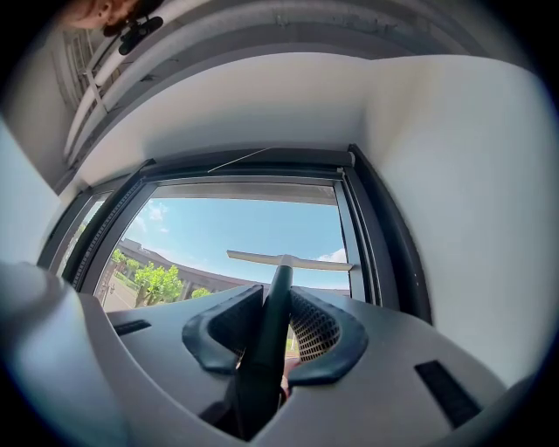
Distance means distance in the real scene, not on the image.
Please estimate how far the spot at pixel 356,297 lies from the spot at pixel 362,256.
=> Approximately 0.073 meters.
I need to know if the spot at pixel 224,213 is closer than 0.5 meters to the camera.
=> yep
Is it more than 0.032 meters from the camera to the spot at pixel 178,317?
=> yep
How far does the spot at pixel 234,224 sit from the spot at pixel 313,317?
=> The distance is about 0.310 meters.
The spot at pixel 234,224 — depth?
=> I'd say 0.346 meters.
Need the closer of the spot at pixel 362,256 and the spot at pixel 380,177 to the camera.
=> Pretty sure it's the spot at pixel 362,256.
